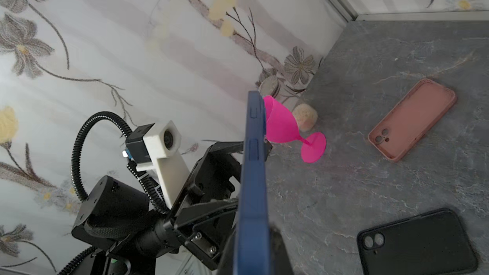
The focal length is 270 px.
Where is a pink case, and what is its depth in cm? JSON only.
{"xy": [428, 101], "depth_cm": 47.2}
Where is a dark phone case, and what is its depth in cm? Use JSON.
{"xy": [426, 249], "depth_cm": 37.0}
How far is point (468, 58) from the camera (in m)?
0.46
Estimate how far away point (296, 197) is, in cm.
59.9
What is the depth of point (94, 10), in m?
0.59
